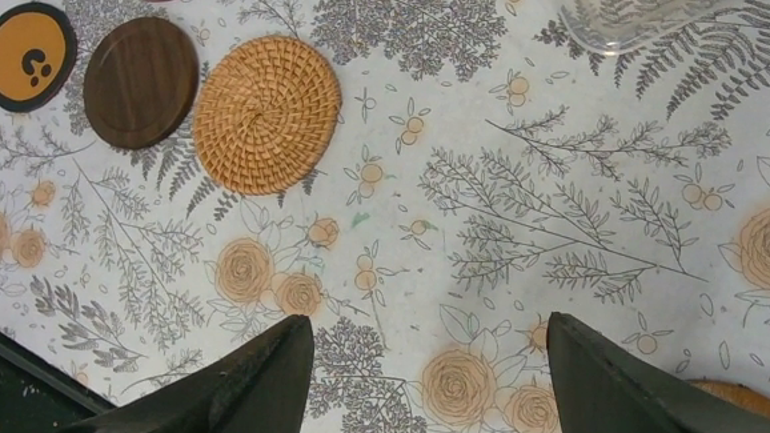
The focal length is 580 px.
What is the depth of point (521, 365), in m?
0.295
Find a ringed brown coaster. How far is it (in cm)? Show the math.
Location: (267, 109)
Opposite edges: (237, 190), (295, 40)
Size in pixels = √((295 - 237)² + (190 - 40)²) = 161 px
Actual size ≈ 9.8 cm
Depth = focal length × actual size / size in pixels = 580 × 9.8 / 161 = 35.3 cm
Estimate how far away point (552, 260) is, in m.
0.297
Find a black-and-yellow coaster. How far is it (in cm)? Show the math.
Location: (28, 51)
Opposite edges: (1, 106), (51, 6)
Size in pixels = √((51 - 1)² + (106 - 6)²) = 112 px
Actual size ≈ 8.2 cm
Depth = focal length × actual size / size in pixels = 580 × 8.2 / 112 = 42.5 cm
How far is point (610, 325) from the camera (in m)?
0.285
